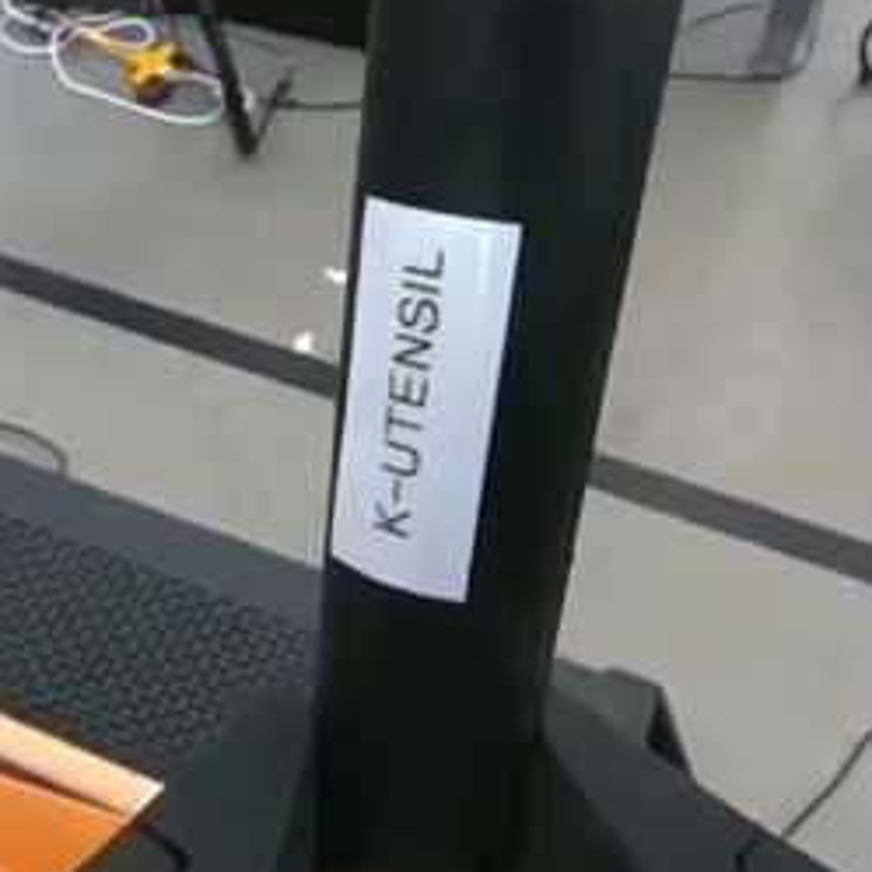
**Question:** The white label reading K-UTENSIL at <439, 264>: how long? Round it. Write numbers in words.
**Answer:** three centimetres

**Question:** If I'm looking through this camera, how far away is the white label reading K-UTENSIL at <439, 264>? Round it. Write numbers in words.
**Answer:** eight centimetres

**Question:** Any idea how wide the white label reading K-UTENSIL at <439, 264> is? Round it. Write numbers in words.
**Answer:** one centimetre

